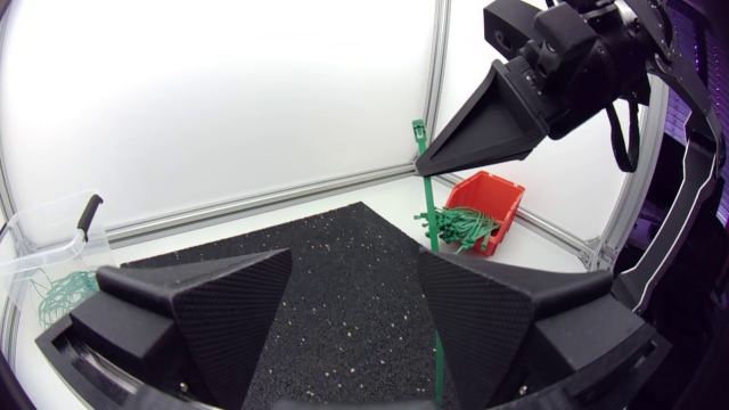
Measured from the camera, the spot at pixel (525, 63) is 112 mm away.
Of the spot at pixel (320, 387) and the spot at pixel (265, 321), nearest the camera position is the spot at pixel (265, 321).
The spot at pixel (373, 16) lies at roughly 614 mm from the camera.
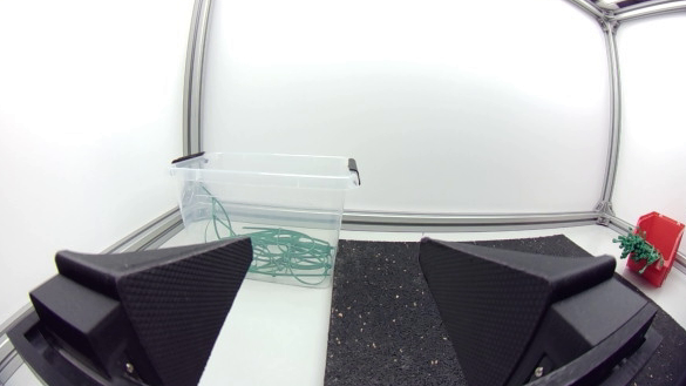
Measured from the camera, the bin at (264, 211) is 341 mm away.
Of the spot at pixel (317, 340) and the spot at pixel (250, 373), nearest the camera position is the spot at pixel (250, 373).
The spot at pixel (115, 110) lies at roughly 316 mm from the camera.
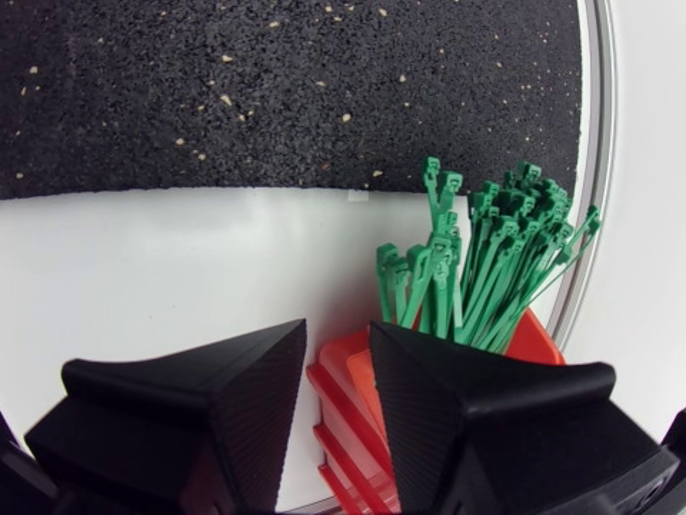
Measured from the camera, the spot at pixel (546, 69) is 238 mm away.
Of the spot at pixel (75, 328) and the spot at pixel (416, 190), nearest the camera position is the spot at pixel (75, 328).
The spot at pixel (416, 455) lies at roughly 63 mm from the camera.
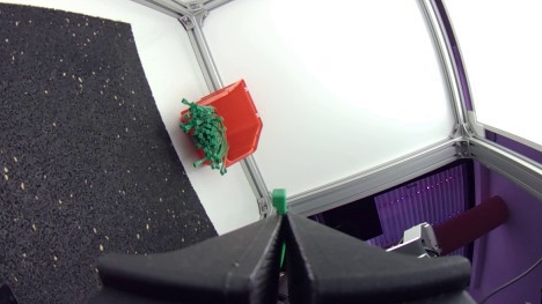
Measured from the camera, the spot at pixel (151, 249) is 308 mm away.
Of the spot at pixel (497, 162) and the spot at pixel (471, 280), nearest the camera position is the spot at pixel (497, 162).
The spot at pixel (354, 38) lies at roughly 731 mm from the camera.
